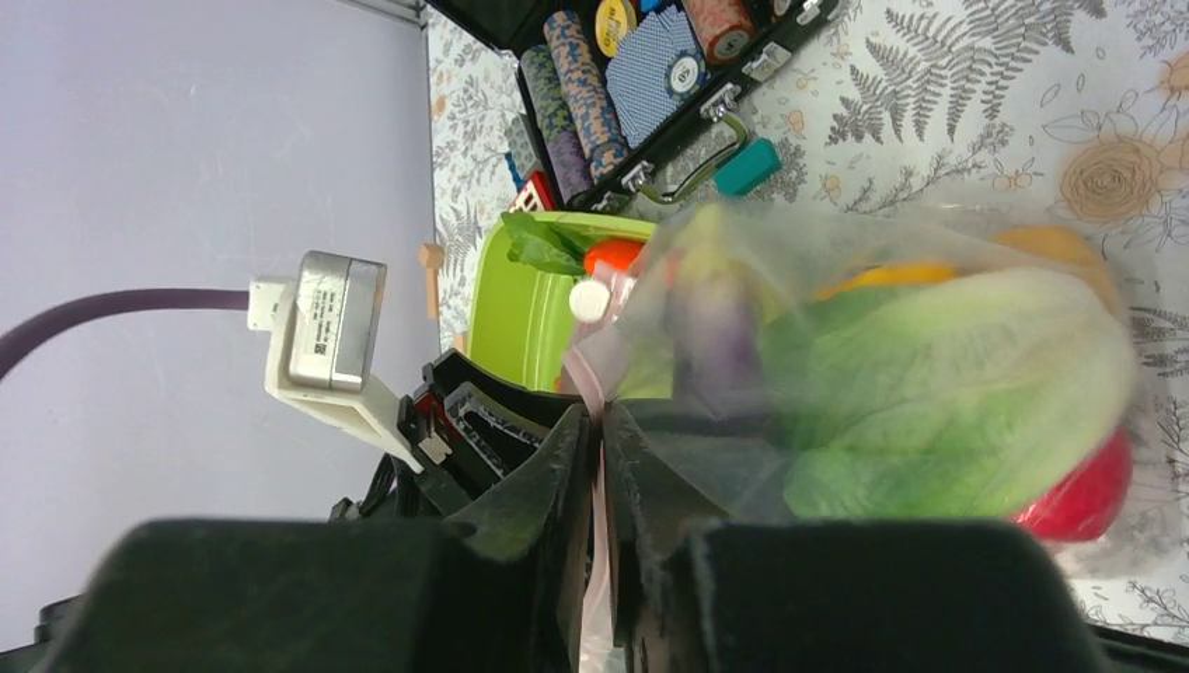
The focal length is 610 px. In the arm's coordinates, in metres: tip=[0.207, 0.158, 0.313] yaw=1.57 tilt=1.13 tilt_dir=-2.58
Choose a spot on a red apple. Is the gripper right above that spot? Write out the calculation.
Red apple: pixel (1085, 492)
Where the gripper would land: (993, 370)
Gap right in the image ≈ 0.054 m
Gap up in the image ≈ -0.051 m
Image right, in the arm's axes = (cos(yaw), sin(yaw)) = (cos(1.57), sin(1.57)) = (0.001, 1.000)
Image up, in the arm's axes = (-sin(yaw), cos(yaw)) = (-1.000, 0.001)
Move = gap right · image right + gap up · image up = 0.054 · (0.001, 1.000) + (-0.051) · (-1.000, 0.001) = (0.051, 0.054) m
Target = tip + move = (0.207, 0.158) + (0.051, 0.054) = (0.258, 0.212) m
Distance to move = √(0.051² + 0.054²) = 0.074 m
Lined up (within 0.02 m)? 0.074 ≥ 0.02, so no
